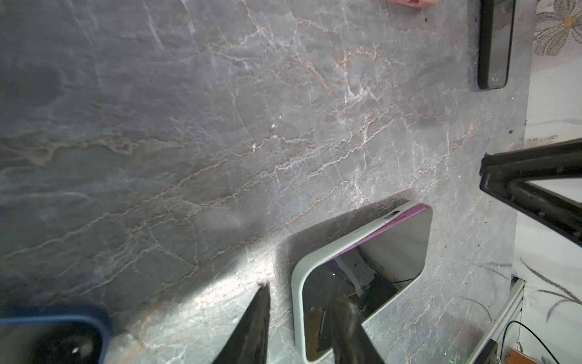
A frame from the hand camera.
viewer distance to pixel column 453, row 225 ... 25.4 centimeters.
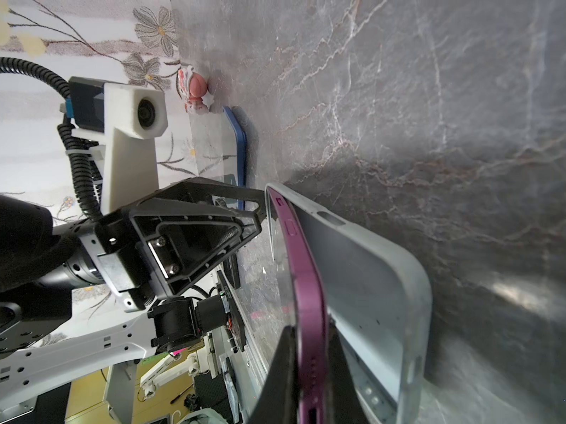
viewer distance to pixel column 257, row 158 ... 23.8 centimeters.
